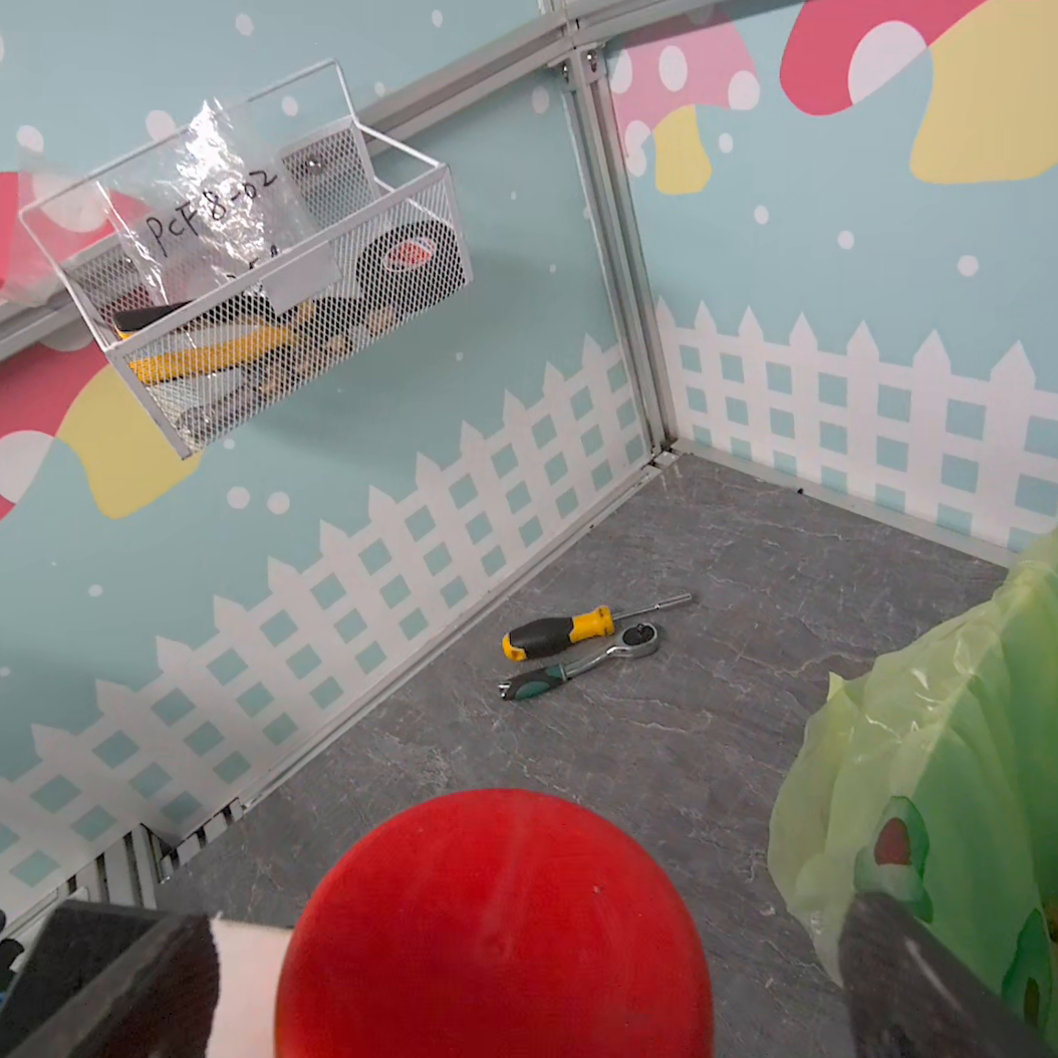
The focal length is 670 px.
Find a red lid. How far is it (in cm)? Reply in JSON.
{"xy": [498, 1014], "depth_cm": 9.2}
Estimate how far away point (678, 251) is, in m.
0.705
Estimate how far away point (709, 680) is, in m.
0.574
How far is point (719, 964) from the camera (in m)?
0.425
